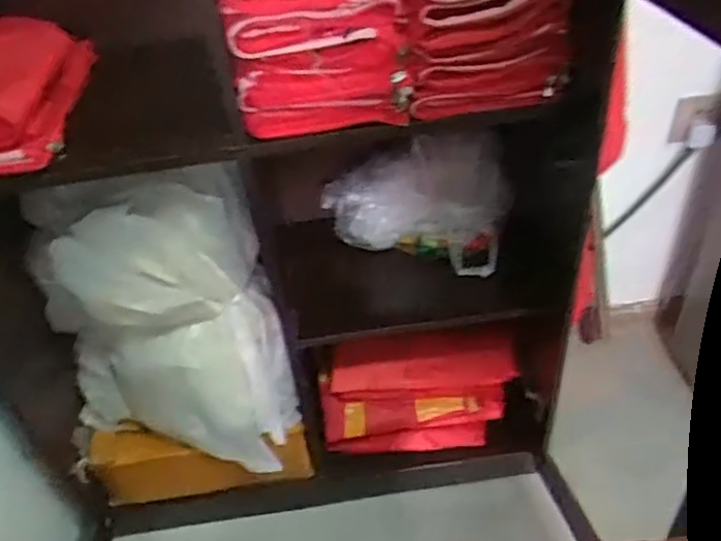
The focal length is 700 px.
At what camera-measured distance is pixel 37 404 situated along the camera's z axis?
1183 millimetres

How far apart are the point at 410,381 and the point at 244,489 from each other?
1.228 ft

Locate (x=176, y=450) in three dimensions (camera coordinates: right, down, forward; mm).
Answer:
(-316, 309, 1191)

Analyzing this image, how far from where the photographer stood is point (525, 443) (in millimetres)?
1344

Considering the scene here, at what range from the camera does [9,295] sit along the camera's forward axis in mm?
1133

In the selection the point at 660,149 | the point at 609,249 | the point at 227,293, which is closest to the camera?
the point at 227,293

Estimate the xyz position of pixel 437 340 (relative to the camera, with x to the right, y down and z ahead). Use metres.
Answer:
(0.142, 0.128, 1.281)

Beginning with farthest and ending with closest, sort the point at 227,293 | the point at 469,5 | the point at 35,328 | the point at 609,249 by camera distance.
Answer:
the point at 609,249 → the point at 35,328 → the point at 227,293 → the point at 469,5

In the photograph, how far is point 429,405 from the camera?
4.160 ft

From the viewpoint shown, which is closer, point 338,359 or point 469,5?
point 469,5

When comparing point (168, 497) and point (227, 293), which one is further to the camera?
point (168, 497)

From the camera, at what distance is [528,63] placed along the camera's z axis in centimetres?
79.2

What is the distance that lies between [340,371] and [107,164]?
57.8cm

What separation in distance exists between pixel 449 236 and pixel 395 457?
0.463 metres

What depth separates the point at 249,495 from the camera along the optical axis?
4.276ft

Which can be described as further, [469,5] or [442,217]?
[442,217]

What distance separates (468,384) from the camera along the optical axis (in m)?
1.263

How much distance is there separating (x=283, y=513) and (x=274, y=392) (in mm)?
332

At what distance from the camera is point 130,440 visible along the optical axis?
1.217 metres

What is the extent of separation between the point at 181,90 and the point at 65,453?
665 millimetres

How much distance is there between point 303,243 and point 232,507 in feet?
1.705

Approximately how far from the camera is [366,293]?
1.449 metres

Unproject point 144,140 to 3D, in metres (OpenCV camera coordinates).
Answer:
(-0.283, -0.169, 0.908)
